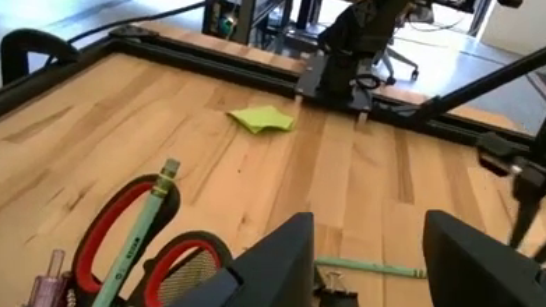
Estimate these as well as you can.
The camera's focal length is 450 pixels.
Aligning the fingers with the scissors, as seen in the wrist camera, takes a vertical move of 8.3 cm down.
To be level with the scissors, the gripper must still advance 9.7 cm.
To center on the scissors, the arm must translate left.
